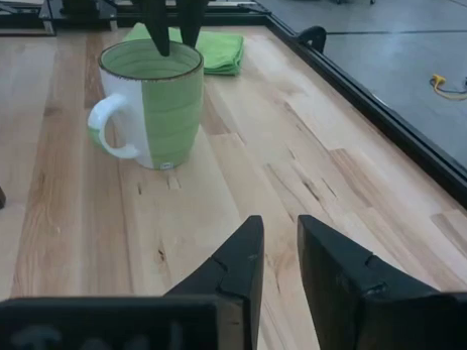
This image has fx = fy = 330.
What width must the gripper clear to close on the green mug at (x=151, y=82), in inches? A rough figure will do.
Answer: 3
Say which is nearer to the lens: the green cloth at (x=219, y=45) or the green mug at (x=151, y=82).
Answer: green mug
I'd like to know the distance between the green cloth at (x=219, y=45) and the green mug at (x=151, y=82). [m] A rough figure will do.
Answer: 0.34
